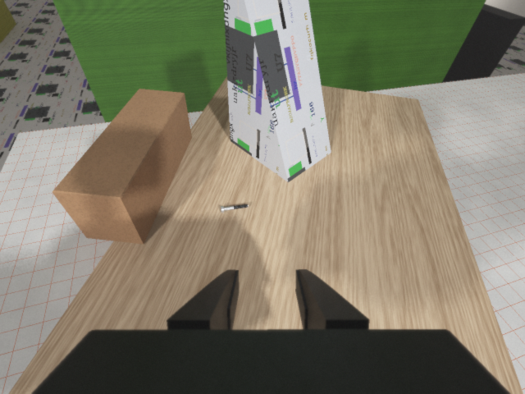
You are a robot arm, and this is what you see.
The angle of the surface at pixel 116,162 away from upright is 90 degrees.
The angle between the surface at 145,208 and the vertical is 0 degrees.
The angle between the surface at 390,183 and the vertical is 90 degrees.
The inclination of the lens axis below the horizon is 48 degrees.
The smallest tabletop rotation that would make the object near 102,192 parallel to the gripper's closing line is 85 degrees.
